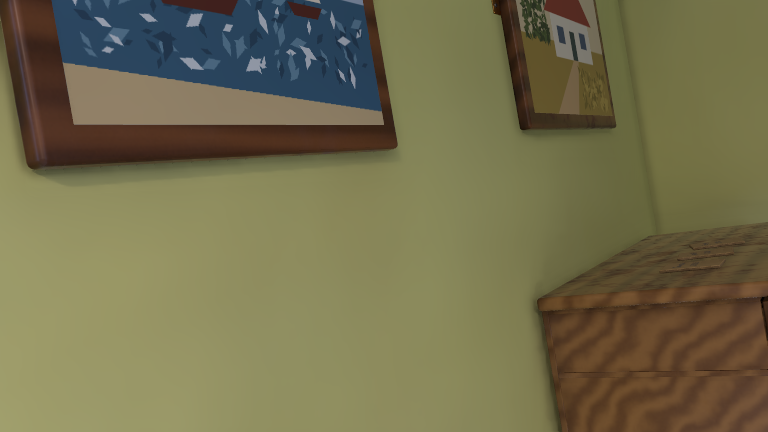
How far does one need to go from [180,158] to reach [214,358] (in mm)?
152

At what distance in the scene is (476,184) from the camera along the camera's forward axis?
957 millimetres

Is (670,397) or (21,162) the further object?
(670,397)

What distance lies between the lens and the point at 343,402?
2.169ft

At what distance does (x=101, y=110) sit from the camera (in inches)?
18.25

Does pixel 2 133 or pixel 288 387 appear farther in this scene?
pixel 288 387

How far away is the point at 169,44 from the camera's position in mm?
519

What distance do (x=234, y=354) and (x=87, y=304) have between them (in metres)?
0.133

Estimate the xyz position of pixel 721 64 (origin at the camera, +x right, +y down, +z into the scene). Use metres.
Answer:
(0.779, -0.350, 1.648)

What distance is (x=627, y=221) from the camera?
61.27 inches

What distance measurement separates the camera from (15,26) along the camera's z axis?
42.6 cm

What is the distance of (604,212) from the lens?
142.4 cm

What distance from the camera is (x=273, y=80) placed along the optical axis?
0.609 metres

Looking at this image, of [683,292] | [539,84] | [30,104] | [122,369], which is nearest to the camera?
[30,104]

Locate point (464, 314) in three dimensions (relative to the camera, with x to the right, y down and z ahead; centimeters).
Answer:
(9.9, 12.1, 88.0)

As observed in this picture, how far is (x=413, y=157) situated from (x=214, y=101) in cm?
32.5

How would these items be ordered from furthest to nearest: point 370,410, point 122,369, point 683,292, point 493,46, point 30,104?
point 493,46 → point 683,292 → point 370,410 → point 122,369 → point 30,104

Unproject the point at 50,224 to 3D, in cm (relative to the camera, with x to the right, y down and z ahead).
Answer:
(-20.8, 0.5, 44.6)

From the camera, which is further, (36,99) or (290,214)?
(290,214)

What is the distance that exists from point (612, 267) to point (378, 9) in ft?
2.175

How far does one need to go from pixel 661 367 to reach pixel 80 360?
30.82 inches

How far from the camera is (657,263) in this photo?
3.884 ft

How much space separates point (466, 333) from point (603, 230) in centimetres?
63.0
